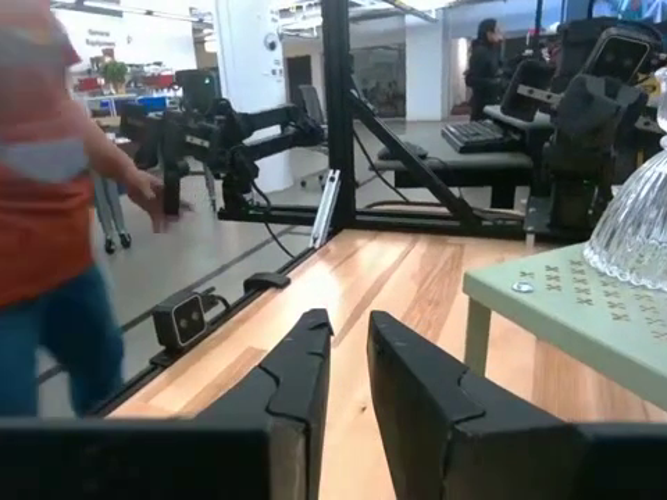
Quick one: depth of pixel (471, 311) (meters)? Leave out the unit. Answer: 0.227
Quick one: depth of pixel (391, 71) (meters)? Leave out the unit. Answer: 4.173
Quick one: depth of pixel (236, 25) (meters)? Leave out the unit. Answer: 3.183
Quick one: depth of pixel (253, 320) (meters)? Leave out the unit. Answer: 0.507
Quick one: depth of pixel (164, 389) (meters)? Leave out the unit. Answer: 0.394
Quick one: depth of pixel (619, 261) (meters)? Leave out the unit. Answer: 0.217
